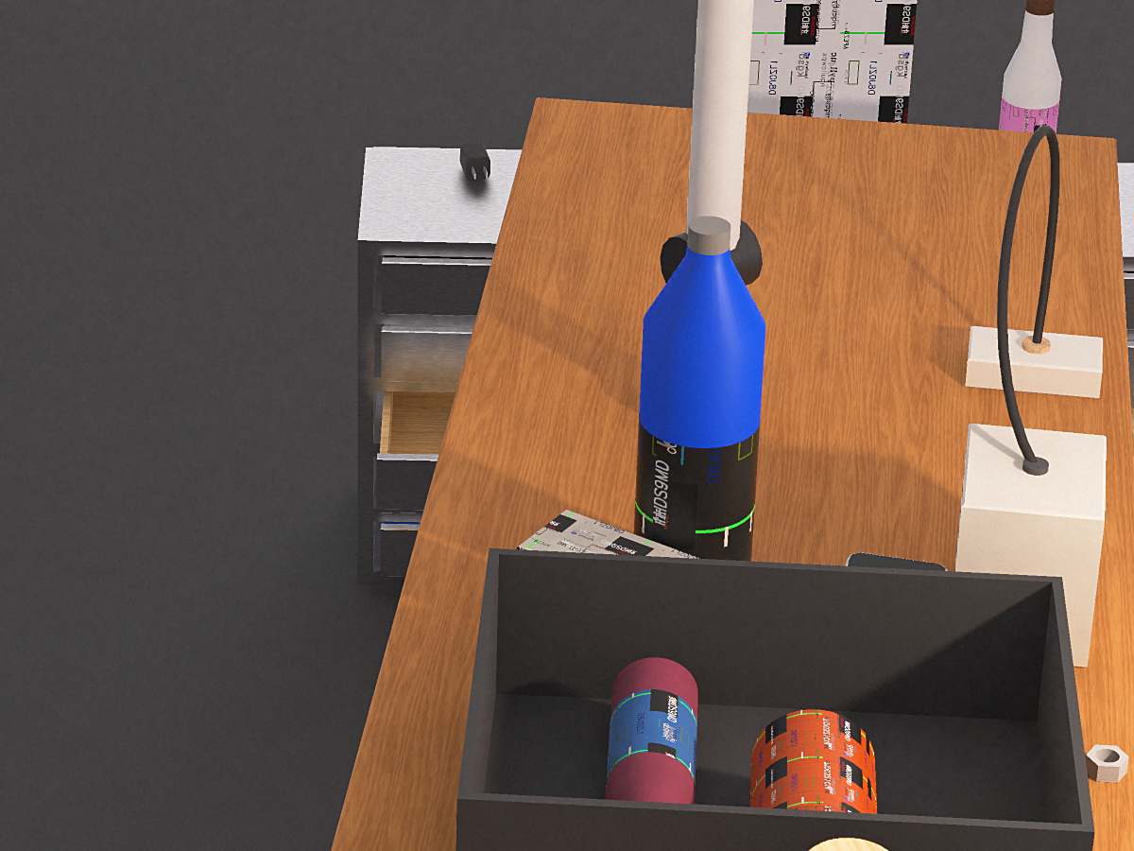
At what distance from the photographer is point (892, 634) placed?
257.4 centimetres

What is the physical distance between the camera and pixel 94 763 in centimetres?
367.0

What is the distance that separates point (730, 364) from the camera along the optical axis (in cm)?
259.3

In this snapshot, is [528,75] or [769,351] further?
[528,75]

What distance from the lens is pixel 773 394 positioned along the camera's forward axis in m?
3.011

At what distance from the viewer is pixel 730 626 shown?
8.456 ft

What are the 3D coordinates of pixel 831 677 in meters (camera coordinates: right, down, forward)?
(0.187, 0.178, 2.594)

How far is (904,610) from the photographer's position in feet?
8.410

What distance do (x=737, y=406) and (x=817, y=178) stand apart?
0.789m

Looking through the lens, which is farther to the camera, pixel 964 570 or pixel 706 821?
pixel 964 570

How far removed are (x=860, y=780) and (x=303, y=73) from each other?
286.4 centimetres

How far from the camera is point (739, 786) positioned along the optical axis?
2.525 metres

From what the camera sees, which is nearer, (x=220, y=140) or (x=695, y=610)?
(x=695, y=610)

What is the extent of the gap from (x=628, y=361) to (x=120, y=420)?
1.343m

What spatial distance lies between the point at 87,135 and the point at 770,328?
2017 mm

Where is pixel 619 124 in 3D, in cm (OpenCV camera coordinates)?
(4.9, -28.4, 345.5)

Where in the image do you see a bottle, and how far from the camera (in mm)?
(700, 404), 2605 mm

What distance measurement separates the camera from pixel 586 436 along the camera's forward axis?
2943mm
